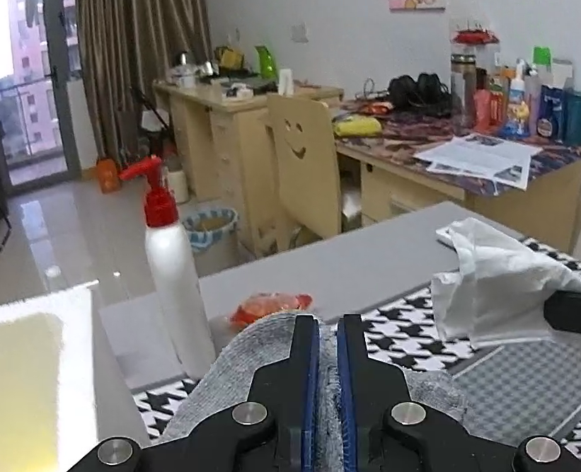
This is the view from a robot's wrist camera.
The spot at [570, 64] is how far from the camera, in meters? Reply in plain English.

The spot at [570, 64] sits 0.964 meters from the camera.

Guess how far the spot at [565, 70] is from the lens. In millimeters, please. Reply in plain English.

The distance from the camera to the spot at [565, 70] is 978 millimeters.

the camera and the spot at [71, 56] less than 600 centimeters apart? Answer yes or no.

Yes

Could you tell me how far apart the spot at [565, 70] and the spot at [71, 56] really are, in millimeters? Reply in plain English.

The distance from the spot at [565, 70] to the spot at [71, 56] is 3640 millimeters.

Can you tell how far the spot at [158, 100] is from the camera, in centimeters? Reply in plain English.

Relative to the camera, the spot at [158, 100] sits at a depth of 331.3 centimeters.

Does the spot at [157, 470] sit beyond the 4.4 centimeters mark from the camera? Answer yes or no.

Yes

